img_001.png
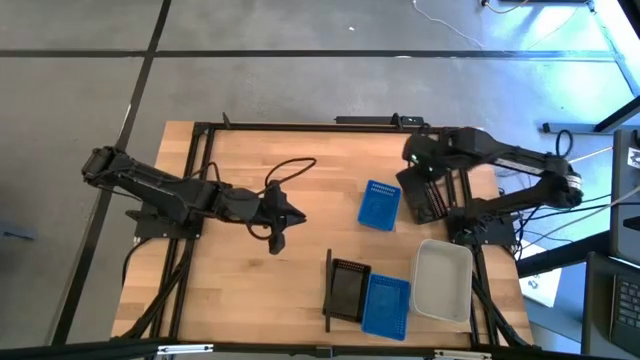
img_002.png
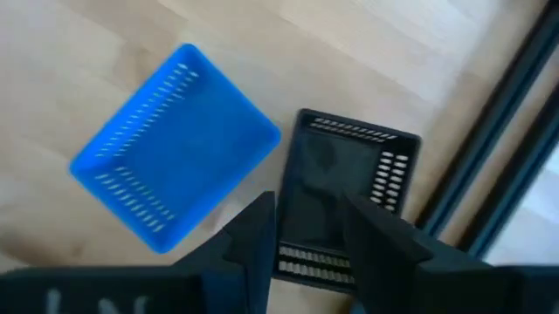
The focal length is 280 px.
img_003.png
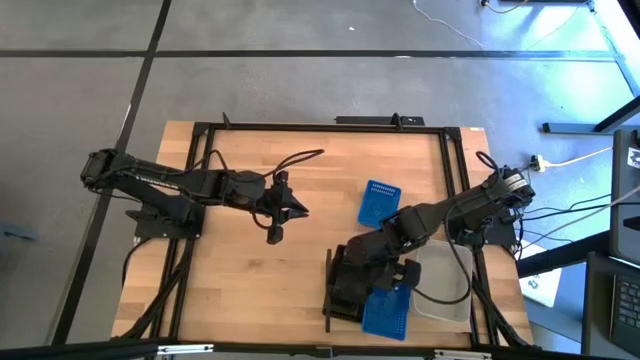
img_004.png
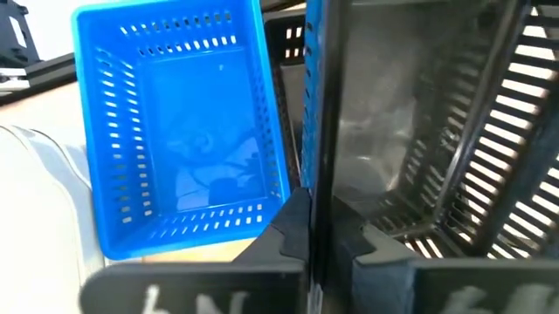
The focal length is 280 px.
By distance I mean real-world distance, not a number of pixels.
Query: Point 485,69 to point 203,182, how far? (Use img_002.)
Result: 330 mm
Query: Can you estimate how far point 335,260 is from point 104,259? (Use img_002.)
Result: 249 mm
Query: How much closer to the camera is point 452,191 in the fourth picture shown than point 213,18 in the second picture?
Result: 66 mm
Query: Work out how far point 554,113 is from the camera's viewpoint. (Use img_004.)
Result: 166 mm
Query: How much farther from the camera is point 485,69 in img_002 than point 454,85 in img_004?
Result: 118 mm
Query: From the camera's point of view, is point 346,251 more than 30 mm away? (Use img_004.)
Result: Yes
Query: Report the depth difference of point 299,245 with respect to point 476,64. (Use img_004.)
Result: -119 mm
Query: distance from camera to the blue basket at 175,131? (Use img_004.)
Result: 273 mm
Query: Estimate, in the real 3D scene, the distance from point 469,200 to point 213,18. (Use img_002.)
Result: 334 mm
